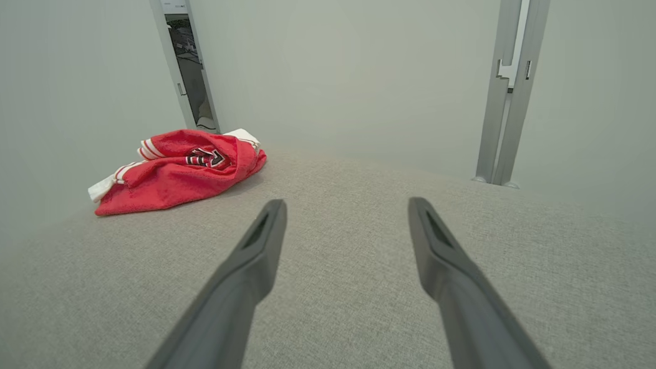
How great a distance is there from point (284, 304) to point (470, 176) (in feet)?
2.038

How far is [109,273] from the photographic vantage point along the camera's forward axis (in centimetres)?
34.2

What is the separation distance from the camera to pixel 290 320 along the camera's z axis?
0.839 feet

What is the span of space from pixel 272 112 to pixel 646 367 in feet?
3.316

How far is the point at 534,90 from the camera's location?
1.955ft

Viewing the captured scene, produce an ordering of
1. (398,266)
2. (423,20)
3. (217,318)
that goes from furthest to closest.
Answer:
(423,20)
(398,266)
(217,318)

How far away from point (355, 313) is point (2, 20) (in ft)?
2.905

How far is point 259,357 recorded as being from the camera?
23.4cm

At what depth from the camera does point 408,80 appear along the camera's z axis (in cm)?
73.3

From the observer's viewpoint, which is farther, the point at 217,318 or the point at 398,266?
the point at 398,266

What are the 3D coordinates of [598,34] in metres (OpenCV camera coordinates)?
(0.472, -0.262, 0.504)

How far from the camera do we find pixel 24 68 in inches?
25.60

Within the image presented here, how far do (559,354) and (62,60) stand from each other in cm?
100.4

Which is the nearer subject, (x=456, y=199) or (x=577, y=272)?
(x=577, y=272)

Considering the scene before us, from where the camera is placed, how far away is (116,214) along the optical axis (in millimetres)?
451

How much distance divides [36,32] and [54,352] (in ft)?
2.372

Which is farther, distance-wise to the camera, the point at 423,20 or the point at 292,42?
the point at 292,42

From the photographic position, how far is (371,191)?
0.429 m

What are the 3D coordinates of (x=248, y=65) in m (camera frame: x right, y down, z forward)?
(-0.260, -0.390, 1.015)

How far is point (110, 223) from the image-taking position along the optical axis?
17.00 inches

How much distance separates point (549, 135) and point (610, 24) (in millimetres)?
214

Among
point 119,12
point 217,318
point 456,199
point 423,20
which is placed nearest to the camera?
point 217,318

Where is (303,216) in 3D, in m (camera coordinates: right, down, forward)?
(-0.029, 0.040, 0.384)
